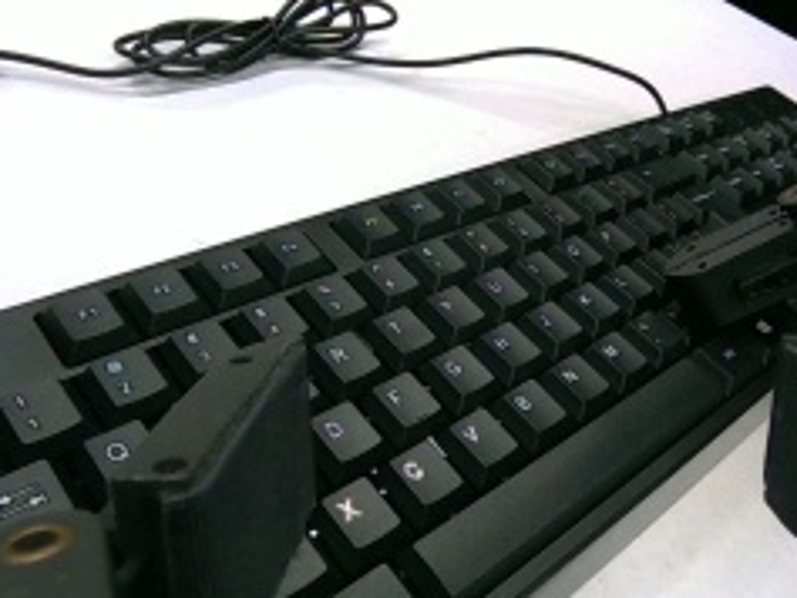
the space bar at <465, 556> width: 1.7 cm
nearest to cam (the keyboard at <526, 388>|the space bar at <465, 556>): the space bar
